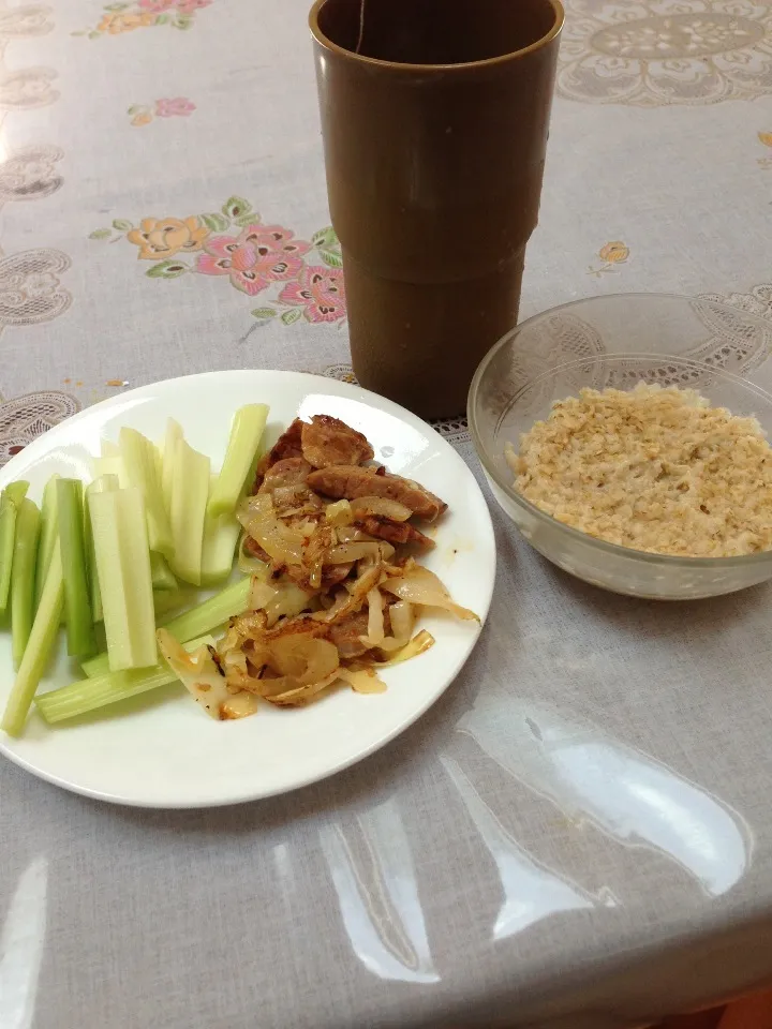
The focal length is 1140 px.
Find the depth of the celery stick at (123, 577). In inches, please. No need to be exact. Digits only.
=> 18
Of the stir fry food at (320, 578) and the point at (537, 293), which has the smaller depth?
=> stir fry food at (320, 578)
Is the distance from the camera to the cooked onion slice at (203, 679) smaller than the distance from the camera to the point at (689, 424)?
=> Yes.
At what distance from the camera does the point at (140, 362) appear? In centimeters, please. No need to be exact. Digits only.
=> 62
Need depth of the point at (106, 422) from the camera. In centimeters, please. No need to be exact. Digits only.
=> 54
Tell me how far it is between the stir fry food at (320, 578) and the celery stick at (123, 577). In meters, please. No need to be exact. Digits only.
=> 0.08
